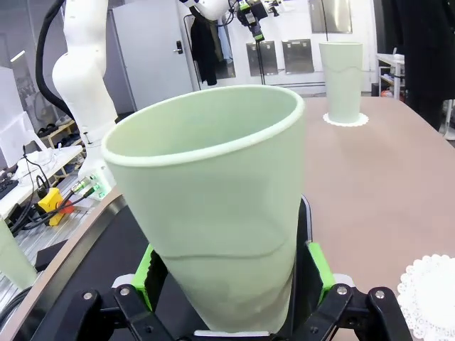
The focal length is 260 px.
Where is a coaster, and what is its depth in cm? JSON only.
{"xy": [364, 118], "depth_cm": 47.5}
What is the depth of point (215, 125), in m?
0.143
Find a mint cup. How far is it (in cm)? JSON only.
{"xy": [206, 163], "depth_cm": 7.0}
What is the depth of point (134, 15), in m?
3.299
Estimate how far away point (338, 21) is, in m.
2.988
